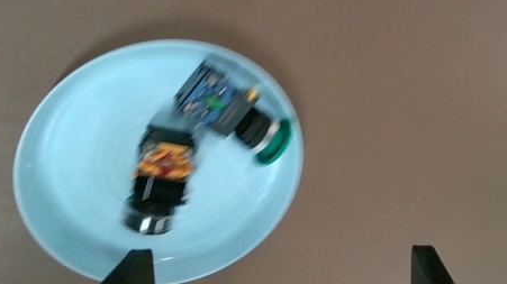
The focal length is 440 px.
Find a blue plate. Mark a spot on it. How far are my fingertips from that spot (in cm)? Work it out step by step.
Where the fingertips would meet: at (285, 255), depth ≈ 16.4 cm
Blue plate: at (75, 158), depth ≈ 29.0 cm
Ahead = object depth - fingertip depth = 29.0 - 16.4 = 12.6 cm
Right of the fingertips ≈ -14.8 cm
Down from the fingertips ≈ -1.7 cm
Distance = √(ahead² + right² + down²) = √(12.6² + (-14.8)² + (-1.7)²) = 19.5 cm
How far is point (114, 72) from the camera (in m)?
0.28
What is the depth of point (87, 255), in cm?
30.5
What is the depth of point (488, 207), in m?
0.45
